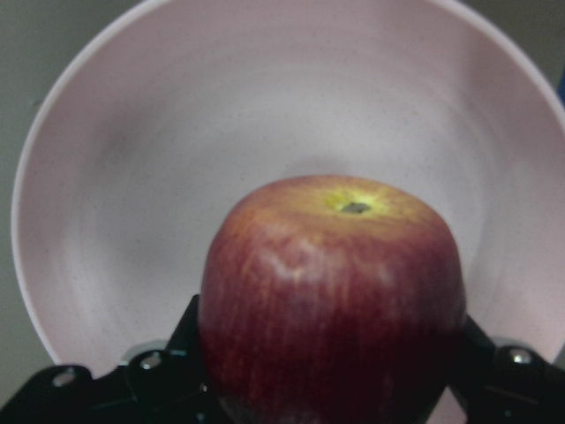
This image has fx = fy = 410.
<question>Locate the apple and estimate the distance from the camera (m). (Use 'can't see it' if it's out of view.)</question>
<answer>(332,301), 0.094 m</answer>
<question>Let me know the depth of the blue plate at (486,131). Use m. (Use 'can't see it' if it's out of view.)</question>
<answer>can't see it</answer>
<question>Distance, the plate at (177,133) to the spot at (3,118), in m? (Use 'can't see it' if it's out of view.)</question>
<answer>0.071 m</answer>
